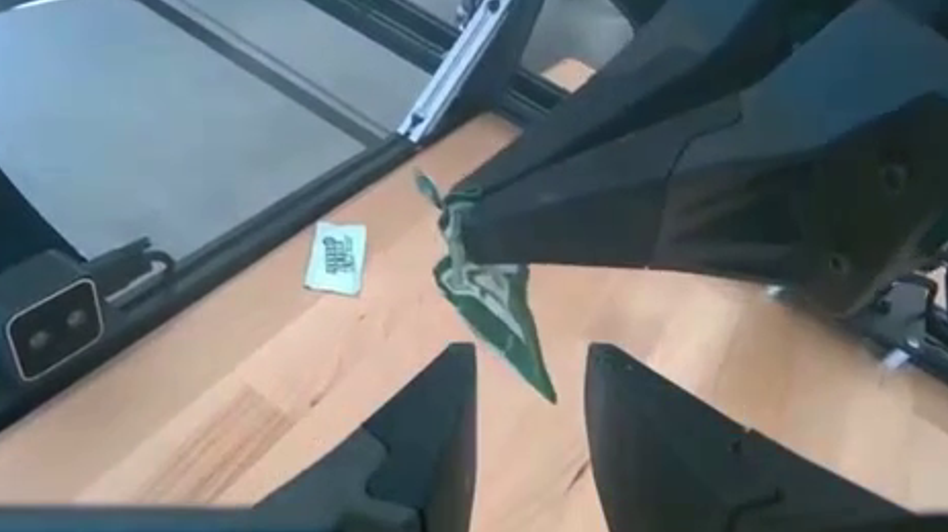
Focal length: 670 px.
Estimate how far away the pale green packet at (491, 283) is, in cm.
12.8
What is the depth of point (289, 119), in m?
1.763
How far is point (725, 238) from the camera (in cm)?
11.9
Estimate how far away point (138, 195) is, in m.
1.424
